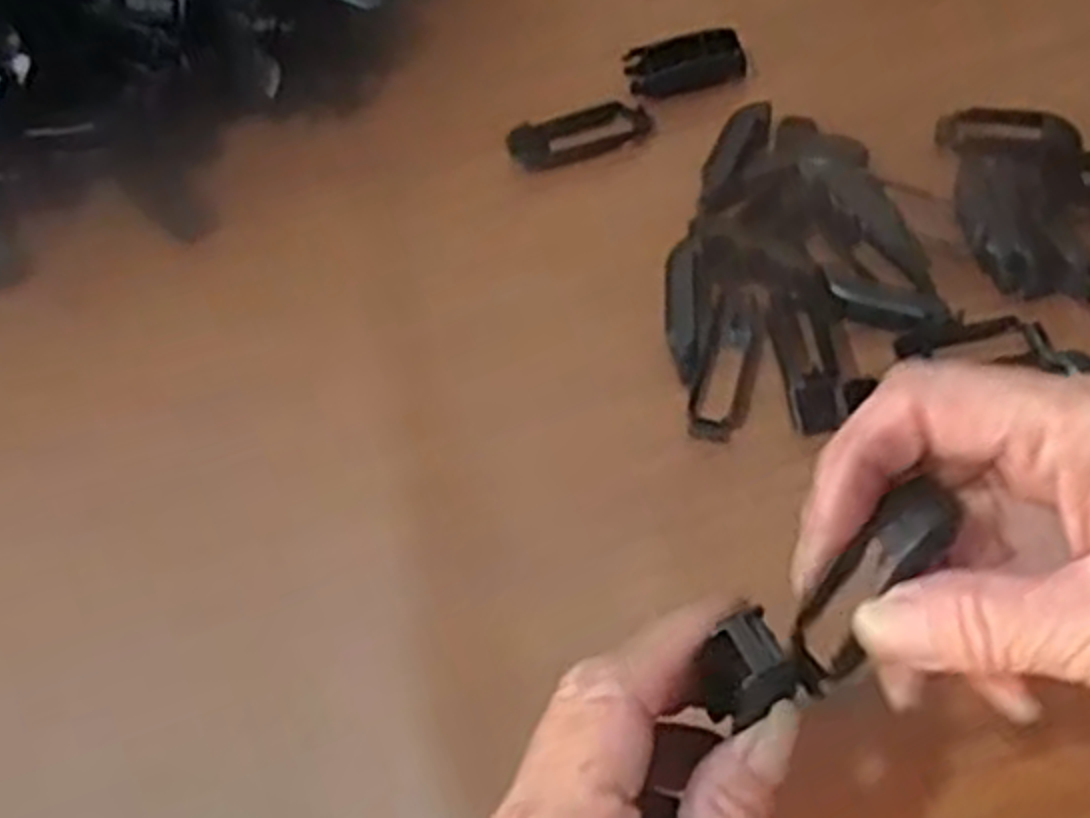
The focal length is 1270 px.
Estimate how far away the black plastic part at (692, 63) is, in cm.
51.6
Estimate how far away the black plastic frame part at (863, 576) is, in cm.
28.4
